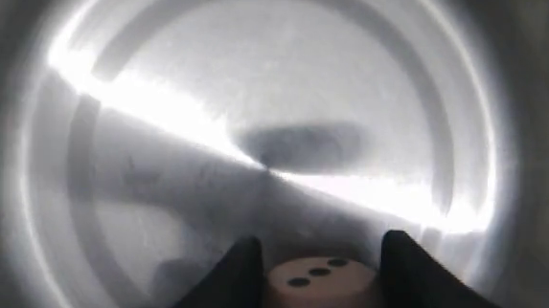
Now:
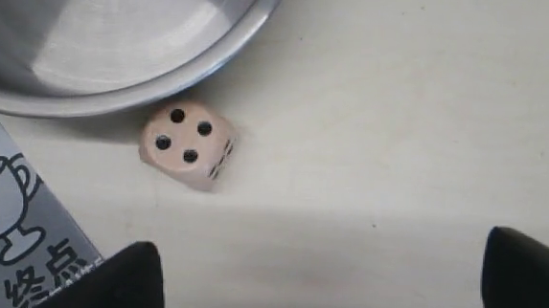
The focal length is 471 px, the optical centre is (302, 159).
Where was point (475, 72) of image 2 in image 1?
out of view
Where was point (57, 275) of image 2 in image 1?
out of view
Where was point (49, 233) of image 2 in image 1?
out of view
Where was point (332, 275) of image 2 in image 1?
out of view
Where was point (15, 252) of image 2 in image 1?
out of view
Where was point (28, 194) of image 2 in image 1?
out of view
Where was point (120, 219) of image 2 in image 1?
out of view
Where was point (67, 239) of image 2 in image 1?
out of view
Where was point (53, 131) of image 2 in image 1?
out of view
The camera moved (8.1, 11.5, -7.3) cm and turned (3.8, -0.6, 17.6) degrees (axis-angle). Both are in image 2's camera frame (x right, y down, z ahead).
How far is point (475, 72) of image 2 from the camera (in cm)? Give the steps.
Same point in image 1: out of view, so can't triangulate
Depth ≈ 22.0 cm
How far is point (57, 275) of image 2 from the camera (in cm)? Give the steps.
Same point in image 1: out of view, so can't triangulate
Depth ≈ 20.1 cm
